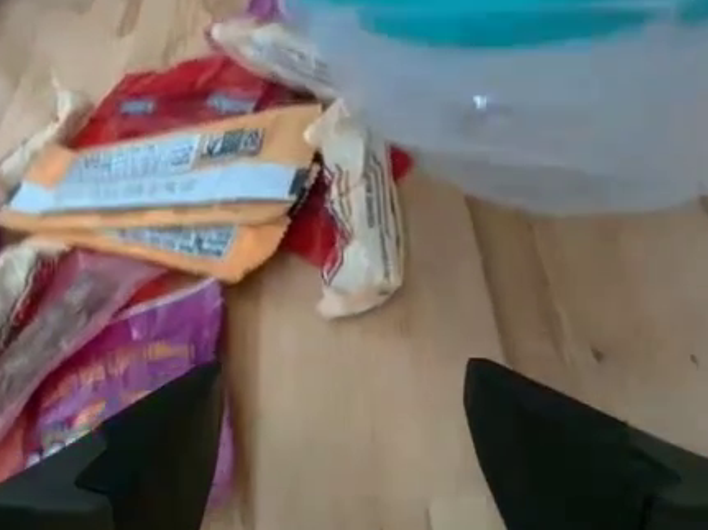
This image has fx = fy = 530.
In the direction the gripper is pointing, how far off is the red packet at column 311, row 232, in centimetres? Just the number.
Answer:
7.5
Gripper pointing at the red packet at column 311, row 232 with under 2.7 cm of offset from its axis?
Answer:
Yep.
